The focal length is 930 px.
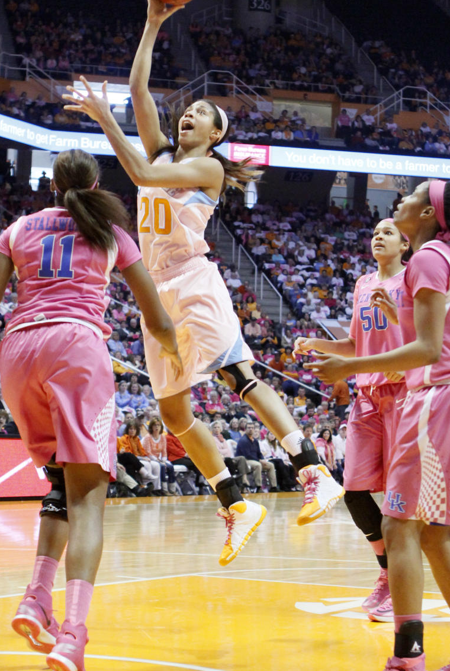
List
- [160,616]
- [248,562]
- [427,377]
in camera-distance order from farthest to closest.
1. [248,562]
2. [160,616]
3. [427,377]

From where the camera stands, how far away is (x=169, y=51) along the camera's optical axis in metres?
26.6

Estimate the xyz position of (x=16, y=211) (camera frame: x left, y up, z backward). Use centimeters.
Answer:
(485, 287, -2161)

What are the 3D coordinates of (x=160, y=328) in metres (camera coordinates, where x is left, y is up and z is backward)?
(0.24, 0.03, -3.54)

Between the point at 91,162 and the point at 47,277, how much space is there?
492 mm

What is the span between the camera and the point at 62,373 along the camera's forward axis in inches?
127

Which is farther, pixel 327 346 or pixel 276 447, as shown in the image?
pixel 276 447

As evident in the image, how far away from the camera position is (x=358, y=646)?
150 inches

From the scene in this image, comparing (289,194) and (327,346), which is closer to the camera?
(327,346)

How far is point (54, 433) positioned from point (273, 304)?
63.2ft

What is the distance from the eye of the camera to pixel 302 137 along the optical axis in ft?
79.2

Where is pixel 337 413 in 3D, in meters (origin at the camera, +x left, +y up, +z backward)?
(-2.15, -1.49, -17.99)

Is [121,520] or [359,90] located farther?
[359,90]

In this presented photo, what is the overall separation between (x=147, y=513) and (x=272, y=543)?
2826mm

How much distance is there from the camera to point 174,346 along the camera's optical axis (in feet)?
12.0

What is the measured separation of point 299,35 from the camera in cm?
2908

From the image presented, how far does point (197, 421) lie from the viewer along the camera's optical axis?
4.71 metres

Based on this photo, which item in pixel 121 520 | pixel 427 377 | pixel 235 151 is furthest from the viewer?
pixel 235 151

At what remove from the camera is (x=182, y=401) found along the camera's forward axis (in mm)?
4470

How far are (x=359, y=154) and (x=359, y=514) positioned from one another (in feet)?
67.5

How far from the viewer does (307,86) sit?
27.5 metres

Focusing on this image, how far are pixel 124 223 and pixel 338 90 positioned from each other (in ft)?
81.9

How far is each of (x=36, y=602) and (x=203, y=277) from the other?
1.83 metres
